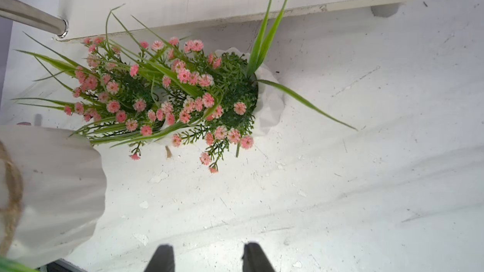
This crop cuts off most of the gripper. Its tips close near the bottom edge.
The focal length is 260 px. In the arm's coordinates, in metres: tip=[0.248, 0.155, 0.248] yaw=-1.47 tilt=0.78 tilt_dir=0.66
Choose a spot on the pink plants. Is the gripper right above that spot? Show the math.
Pink plants: at (159, 97)
Spot straight below the gripper: (301, 192)
Offset right in the picture ≈ -0.100 m
Offset up in the picture ≈ 0.086 m
Picture right, in the arm's axes = (cos(yaw), sin(yaw)) = (cos(-1.47), sin(-1.47)) = (0.101, -0.995)
Picture up, in the arm's axes = (-sin(yaw), cos(yaw)) = (0.995, 0.101)
Move = offset right · picture right + offset up · picture up = -0.100 · (0.101, -0.995) + 0.086 · (0.995, 0.101) = (0.075, 0.108) m
Target = tip + move = (0.248, 0.155) + (0.075, 0.108) = (0.323, 0.263) m
Length of the move = √(0.075² + 0.108²) = 0.131 m
Lined up (within 0.02 m)? 0.131 ≥ 0.02, so no
